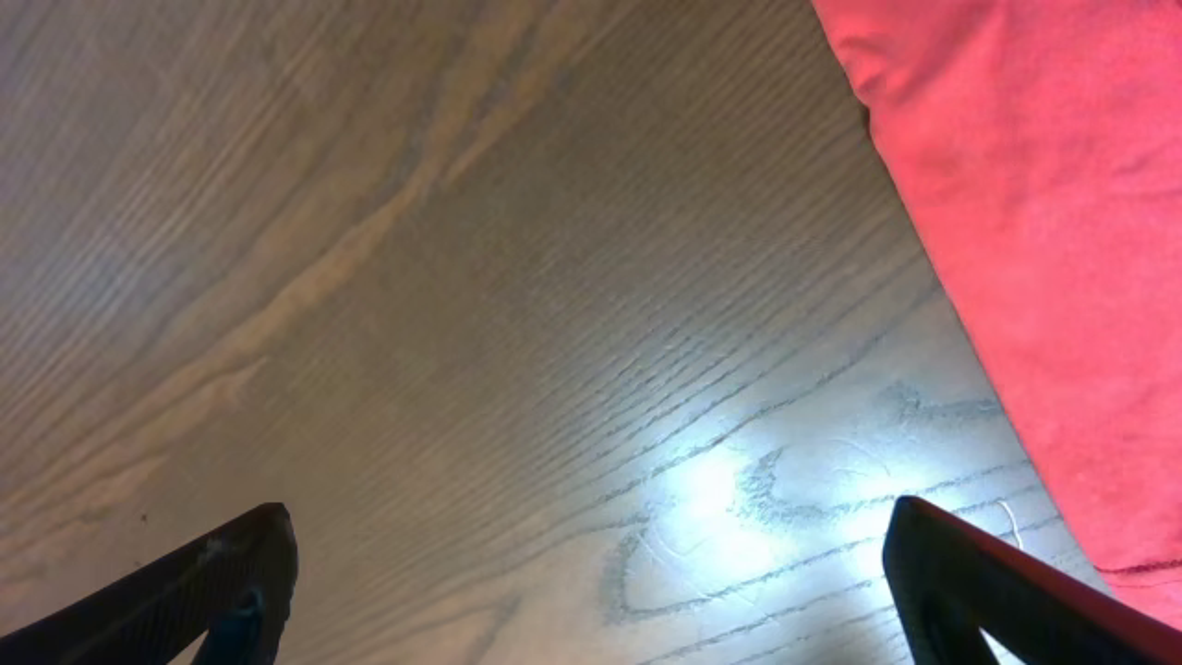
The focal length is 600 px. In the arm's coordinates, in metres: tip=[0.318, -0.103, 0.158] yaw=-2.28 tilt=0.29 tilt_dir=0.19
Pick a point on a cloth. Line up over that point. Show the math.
Cloth: pixel (1020, 91)
Where the gripper would land: (680, 318)
Offset right in the picture ≈ 0.111 m
Offset up in the picture ≈ 0.087 m
Picture right, in the arm's axes = (cos(yaw), sin(yaw)) = (cos(-2.28), sin(-2.28)) = (-0.651, -0.759)
Picture up, in the arm's axes = (-sin(yaw), cos(yaw)) = (0.759, -0.651)
Move = offset right × picture right + offset up × picture up = 0.111 × (-0.651, -0.759) + 0.087 × (0.759, -0.651) = (-0.006, -0.141) m
Goal = tip + move = (0.318, -0.103) + (-0.006, -0.141) = (0.312, -0.244) m
Distance to move = √((-0.006)² + (-0.141)²) = 0.141 m
Lined up already (within 0.02 m)? 0.141 ≥ 0.02, so no
